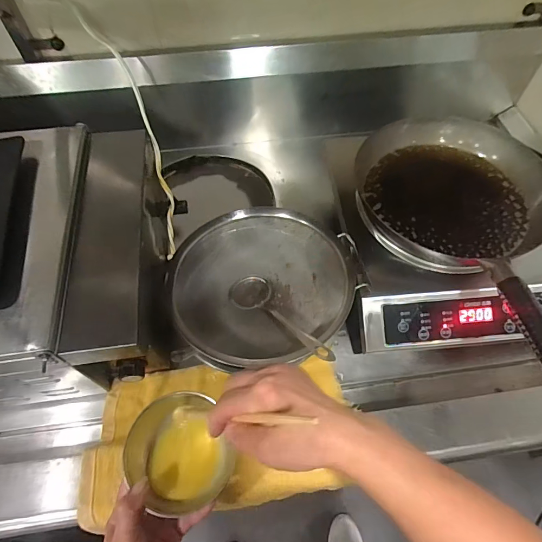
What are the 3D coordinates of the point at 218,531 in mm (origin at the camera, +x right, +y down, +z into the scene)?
(-159, 793, 1137)

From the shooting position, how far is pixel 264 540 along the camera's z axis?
1.118m

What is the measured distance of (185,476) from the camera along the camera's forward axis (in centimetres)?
41.0

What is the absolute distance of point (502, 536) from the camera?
0.837 ft

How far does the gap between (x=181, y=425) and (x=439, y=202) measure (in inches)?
20.18

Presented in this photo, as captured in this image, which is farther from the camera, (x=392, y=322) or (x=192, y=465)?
(x=392, y=322)

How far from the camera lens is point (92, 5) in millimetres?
616

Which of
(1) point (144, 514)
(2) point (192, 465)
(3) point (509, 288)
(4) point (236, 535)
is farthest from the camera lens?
(4) point (236, 535)

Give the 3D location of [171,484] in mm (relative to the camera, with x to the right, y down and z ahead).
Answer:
(-107, 229, 401)

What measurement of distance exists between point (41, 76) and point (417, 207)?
2.336ft

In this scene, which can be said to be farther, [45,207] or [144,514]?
[45,207]

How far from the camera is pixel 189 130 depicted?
0.908 meters

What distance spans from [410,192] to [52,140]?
58.2cm

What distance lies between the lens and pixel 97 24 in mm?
640

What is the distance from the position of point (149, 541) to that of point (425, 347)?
1.430ft

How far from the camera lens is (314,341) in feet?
1.613

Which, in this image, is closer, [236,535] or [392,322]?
[392,322]

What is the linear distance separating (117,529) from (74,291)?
0.271m

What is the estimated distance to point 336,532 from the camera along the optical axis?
1.053 metres

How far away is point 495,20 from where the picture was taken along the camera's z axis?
2.452ft

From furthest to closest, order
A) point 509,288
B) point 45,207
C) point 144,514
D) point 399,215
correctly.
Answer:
1. point 399,215
2. point 45,207
3. point 509,288
4. point 144,514

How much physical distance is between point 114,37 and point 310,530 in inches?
52.92

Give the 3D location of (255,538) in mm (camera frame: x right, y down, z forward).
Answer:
(-48, 800, 1119)
